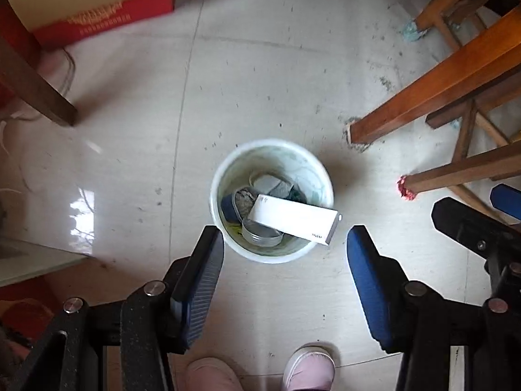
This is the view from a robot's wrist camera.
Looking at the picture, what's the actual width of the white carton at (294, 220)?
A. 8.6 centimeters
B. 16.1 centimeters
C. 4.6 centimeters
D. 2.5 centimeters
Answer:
C
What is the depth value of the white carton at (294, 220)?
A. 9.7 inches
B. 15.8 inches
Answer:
B
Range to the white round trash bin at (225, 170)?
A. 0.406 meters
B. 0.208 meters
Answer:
A
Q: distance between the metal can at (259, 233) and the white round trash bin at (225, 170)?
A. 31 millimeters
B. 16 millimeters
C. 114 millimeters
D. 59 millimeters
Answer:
C
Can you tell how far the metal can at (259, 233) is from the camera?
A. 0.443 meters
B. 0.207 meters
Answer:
A
